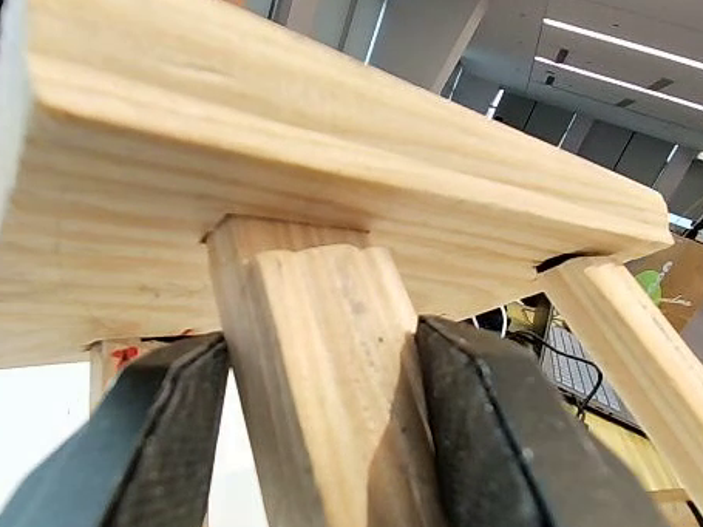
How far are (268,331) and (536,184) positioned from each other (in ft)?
0.261

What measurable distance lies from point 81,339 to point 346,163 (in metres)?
0.114

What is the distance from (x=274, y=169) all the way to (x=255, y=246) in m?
0.018

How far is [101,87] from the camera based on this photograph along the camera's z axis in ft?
0.205

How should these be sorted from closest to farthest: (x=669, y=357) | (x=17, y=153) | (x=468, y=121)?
(x=17, y=153) < (x=468, y=121) < (x=669, y=357)

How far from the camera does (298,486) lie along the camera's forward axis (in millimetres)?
72

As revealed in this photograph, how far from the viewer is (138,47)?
0.219ft

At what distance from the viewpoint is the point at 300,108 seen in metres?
0.080

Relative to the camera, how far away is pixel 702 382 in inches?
6.23

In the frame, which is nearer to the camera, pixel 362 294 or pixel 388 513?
pixel 388 513

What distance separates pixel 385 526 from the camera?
7.1cm

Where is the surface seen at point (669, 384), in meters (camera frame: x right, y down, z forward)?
(0.102, 0.039, 0.155)

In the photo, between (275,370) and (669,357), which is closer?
(275,370)

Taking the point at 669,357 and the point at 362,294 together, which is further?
the point at 669,357

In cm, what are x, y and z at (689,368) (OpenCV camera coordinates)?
(11.2, 3.5, 16.0)

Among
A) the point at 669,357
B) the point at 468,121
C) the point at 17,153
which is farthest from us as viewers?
the point at 669,357

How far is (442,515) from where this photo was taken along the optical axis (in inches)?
3.00

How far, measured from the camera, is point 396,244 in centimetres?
11.7

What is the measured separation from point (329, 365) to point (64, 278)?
0.064 metres

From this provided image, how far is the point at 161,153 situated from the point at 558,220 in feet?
0.328

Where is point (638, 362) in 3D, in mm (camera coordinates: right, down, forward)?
(95, 33, 160)

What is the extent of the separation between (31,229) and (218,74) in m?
0.042

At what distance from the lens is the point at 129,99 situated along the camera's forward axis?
6.4cm
